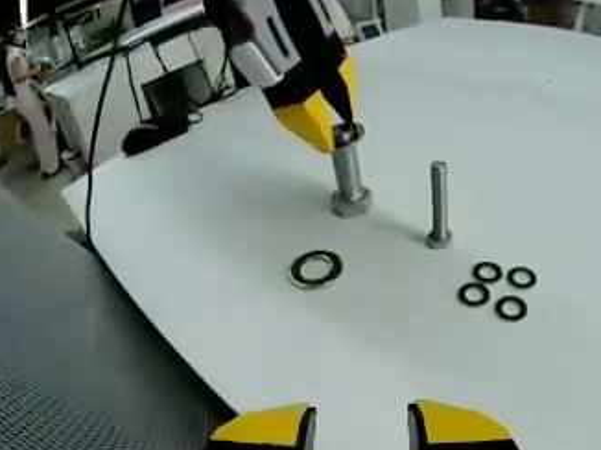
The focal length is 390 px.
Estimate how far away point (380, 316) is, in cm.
21.8
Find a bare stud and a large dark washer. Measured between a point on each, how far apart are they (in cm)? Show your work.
Bare stud: pixel (439, 201), depth ≈ 23.8 cm
Large dark washer: pixel (318, 270), depth ≈ 25.7 cm
Offset across the image ≈ 8.8 cm
Depth offset = 25.7 − 23.8 = 1.9 cm
Straight-line distance = √(offset across the image² + depth offset²) = √(8.8² + 1.9²) = 9.0 cm
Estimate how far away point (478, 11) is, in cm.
351.1
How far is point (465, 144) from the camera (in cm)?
36.6
